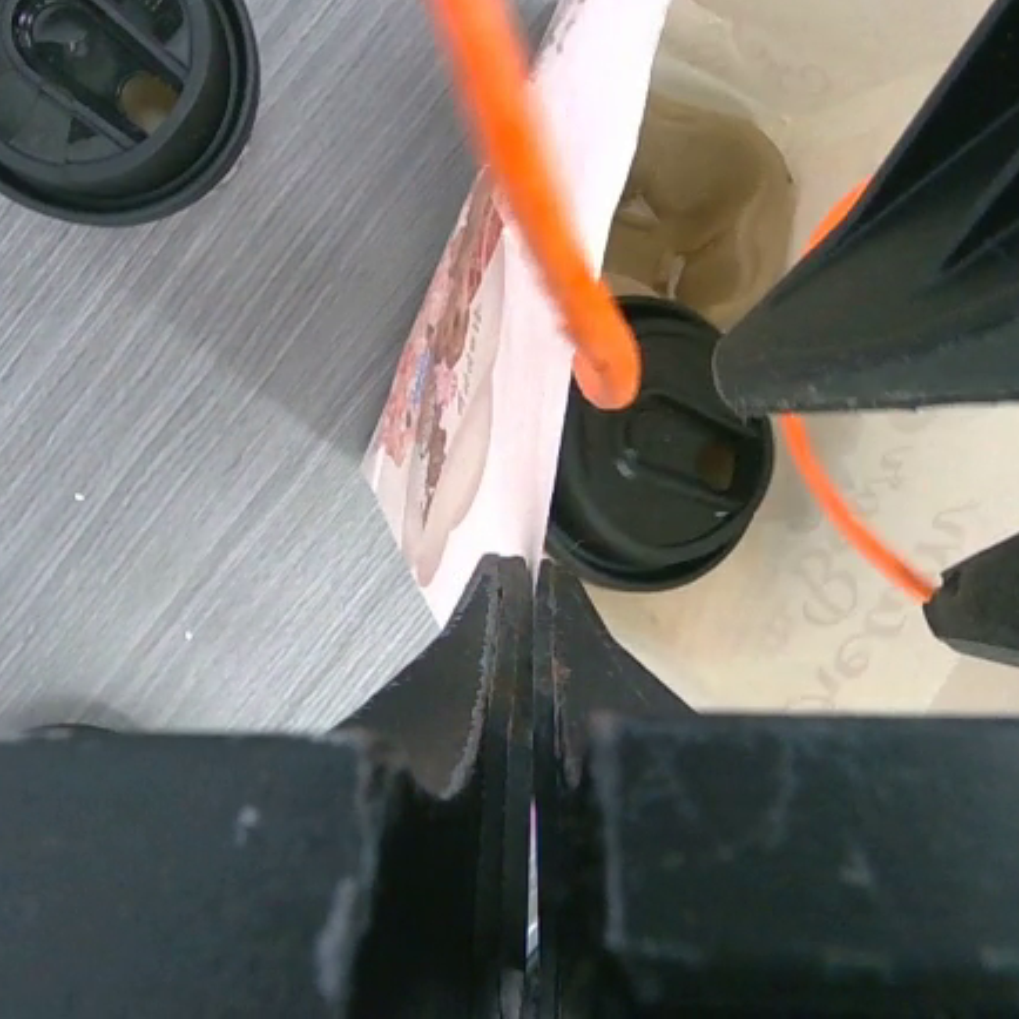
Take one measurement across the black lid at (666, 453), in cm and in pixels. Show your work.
Actual size ≈ 8.2 cm
Opposite edges: (646, 587), (689, 311)
Apparent size = sqrt((689 - 646)^2 + (587 - 311)^2) = 279 px
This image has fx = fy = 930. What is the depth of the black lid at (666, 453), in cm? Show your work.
Depth = focal length * actual size / apparent size = 930 * 8.2 / 279 = 27.3 cm
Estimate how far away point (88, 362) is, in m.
0.364
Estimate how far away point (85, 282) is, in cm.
35.8
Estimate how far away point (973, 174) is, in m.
0.110
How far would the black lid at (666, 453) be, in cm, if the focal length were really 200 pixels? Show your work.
Depth = focal length * actual size / apparent size = 200 * 8.2 / 279 = 5.9 cm
